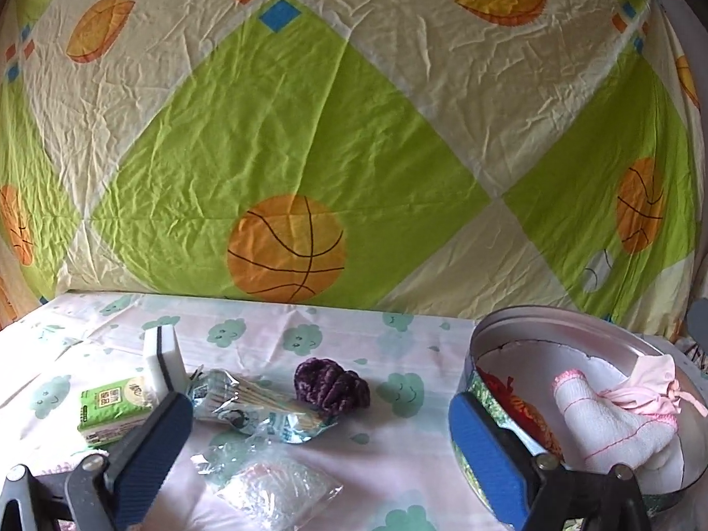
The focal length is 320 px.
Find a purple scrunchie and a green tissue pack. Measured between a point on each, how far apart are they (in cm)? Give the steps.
Purple scrunchie: pixel (335, 389), depth ≈ 22.8 cm
Green tissue pack: pixel (114, 408), depth ≈ 19.2 cm
Gap across the image ≈ 16.6 cm
Depth gap = 22.8 - 19.2 = 3.6 cm
Distance = √(gap across the image² + depth gap²) = √(16.6² + 3.6²) = 17.0 cm
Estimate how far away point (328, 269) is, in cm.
38.6
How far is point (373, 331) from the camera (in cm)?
37.7
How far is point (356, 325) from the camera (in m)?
0.39
